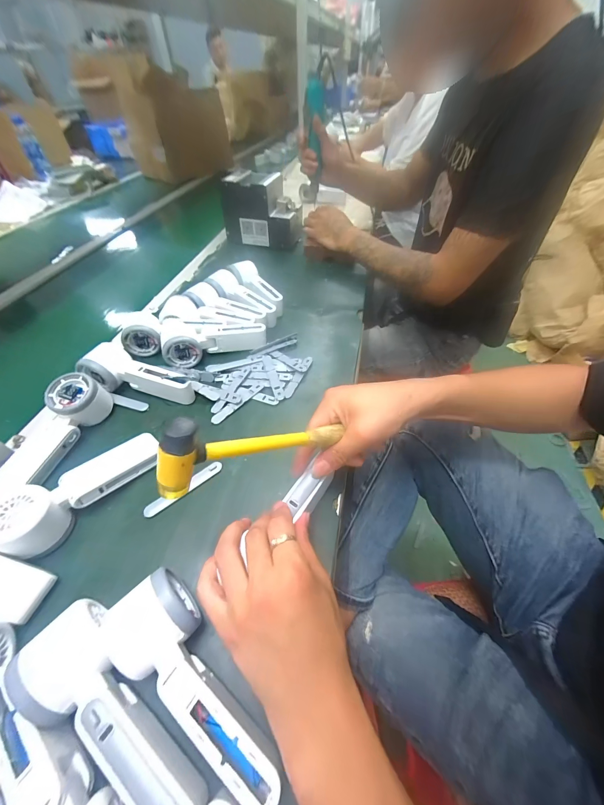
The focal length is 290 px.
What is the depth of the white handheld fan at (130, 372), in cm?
43.4
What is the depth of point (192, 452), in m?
0.236
